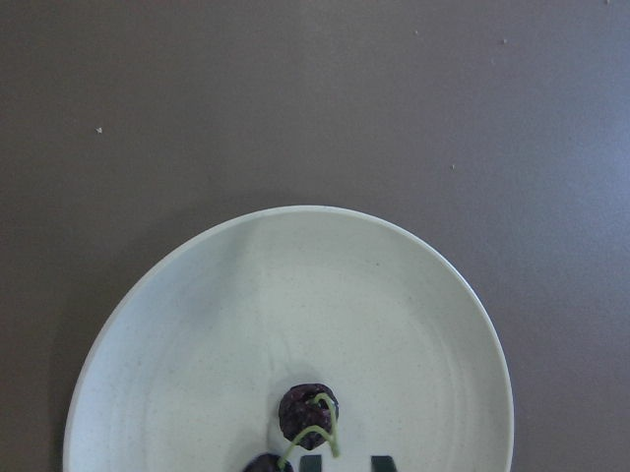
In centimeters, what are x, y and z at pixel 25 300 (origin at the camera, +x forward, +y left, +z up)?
(19.8, 12.6, -2.7)

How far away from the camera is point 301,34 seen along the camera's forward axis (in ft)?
0.813

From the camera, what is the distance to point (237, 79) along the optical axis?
235 mm

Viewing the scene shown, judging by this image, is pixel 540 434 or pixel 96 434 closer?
pixel 96 434

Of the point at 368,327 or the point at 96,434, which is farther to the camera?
the point at 368,327

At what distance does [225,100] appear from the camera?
0.232 meters

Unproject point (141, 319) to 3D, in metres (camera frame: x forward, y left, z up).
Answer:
(0.189, 0.072, -0.033)

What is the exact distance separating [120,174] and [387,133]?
5.54 inches

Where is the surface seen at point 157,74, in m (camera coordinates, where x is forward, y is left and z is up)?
(0.224, 0.078, 0.081)

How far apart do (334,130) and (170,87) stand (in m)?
0.086

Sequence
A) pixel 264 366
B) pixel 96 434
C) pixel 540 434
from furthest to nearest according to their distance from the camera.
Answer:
1. pixel 540 434
2. pixel 264 366
3. pixel 96 434

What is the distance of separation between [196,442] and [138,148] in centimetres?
13.8

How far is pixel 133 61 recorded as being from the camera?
22.2 centimetres

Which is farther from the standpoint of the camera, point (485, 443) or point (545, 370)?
point (545, 370)

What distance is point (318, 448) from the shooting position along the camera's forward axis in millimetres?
220

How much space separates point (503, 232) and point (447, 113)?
0.077 m

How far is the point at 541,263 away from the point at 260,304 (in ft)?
0.564

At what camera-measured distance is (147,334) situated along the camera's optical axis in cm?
19.4

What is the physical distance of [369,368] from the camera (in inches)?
9.12

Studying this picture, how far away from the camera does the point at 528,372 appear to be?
263mm

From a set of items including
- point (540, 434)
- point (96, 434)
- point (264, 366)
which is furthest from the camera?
point (540, 434)

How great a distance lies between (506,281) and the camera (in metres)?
0.266

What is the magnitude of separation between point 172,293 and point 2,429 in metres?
0.090
